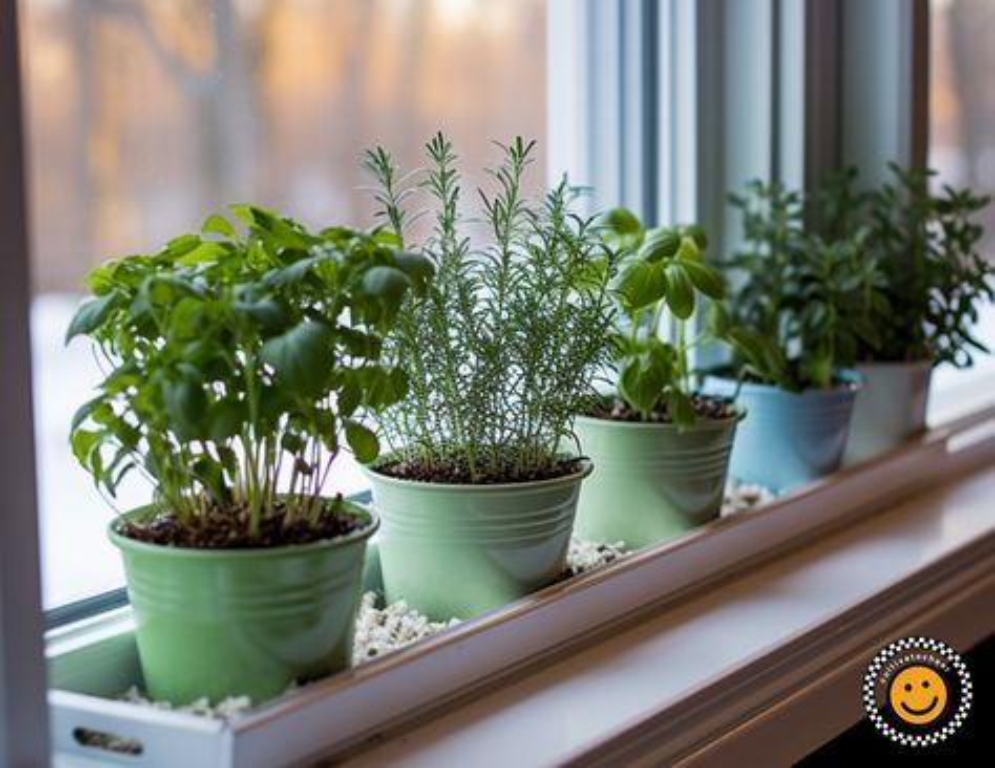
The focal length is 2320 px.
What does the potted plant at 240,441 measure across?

16 centimetres

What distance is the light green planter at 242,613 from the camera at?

121 centimetres

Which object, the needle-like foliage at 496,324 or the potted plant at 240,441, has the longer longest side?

the potted plant

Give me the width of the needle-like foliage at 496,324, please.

13 centimetres

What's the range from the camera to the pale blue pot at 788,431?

169 centimetres

